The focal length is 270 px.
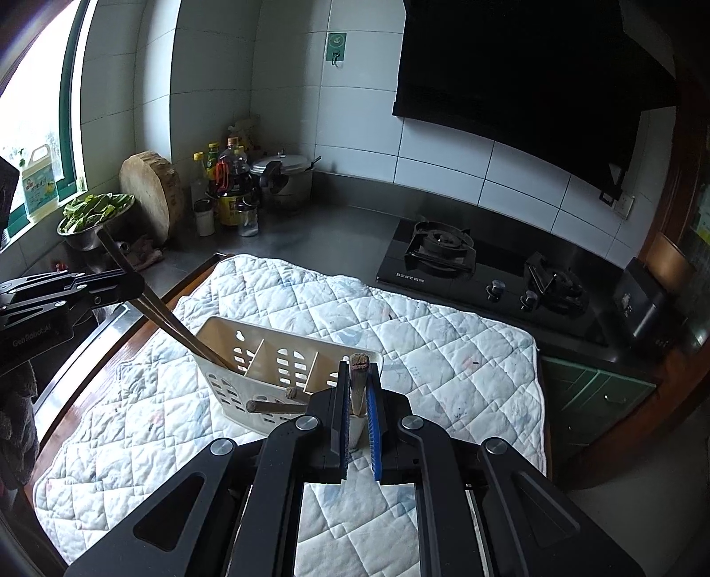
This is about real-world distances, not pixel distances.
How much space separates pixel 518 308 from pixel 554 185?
0.54 metres

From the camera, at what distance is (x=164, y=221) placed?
591 mm

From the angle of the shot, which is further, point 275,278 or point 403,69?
point 403,69

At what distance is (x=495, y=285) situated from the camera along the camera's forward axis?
64.5cm

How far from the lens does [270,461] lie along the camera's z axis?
2.34 inches

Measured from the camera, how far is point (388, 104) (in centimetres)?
76.8

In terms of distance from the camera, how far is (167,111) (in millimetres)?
539

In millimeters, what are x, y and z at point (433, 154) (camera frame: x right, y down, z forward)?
(281, -523, 837)

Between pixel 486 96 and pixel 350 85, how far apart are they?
472mm

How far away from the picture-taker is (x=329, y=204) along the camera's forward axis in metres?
1.01

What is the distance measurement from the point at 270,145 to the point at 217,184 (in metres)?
0.40

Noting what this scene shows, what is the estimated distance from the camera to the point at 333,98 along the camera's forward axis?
2.618ft

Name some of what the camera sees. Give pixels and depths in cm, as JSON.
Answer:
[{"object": "black gas hob", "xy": [479, 275], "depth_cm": 73.3}, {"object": "white quilted cloth", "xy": [443, 355], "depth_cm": 45.8}, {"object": "round chopping board", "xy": [150, 195], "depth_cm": 55.6}, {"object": "cream utensil caddy", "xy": [249, 350], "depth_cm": 29.8}]

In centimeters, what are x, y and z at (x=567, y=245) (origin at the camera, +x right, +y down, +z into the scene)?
(84.2, -22.3, 81.6)

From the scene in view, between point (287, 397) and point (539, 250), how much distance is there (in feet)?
3.45

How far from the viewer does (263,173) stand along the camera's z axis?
73.4 centimetres

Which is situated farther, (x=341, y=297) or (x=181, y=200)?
(x=181, y=200)

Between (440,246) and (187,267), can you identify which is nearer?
(187,267)
